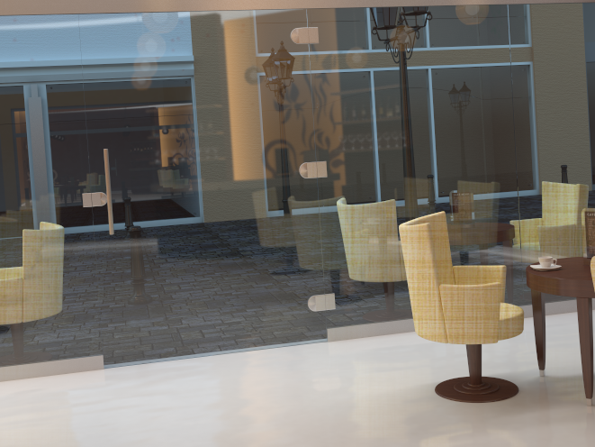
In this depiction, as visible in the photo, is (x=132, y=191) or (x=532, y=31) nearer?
(x=132, y=191)

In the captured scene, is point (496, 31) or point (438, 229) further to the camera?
point (496, 31)

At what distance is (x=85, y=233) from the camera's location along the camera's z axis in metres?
5.63

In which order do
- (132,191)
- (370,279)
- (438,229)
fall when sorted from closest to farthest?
(438,229) → (132,191) → (370,279)

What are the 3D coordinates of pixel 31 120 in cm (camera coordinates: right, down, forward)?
(-183, -71, 550)

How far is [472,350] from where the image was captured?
15.2ft

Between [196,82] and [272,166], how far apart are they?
2.69 ft

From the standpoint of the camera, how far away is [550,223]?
6.42 meters

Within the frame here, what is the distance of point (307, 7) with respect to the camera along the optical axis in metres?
5.85

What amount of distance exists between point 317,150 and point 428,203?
3.21ft

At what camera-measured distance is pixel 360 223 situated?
6.07m

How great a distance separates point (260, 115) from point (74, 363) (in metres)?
2.20

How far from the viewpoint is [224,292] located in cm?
588

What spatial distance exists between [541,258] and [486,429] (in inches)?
44.2

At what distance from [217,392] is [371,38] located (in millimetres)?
2834

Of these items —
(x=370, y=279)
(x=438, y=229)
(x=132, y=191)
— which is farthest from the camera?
(x=370, y=279)

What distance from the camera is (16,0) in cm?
540

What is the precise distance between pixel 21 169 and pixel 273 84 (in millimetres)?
1874

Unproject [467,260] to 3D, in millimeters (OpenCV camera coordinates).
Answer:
(1339, 292, 6290)

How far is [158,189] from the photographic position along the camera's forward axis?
18.8 feet

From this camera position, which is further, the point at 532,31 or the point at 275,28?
the point at 532,31

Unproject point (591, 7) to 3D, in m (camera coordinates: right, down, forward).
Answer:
(2.39, -1.75, 6.36)

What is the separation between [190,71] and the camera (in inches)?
225
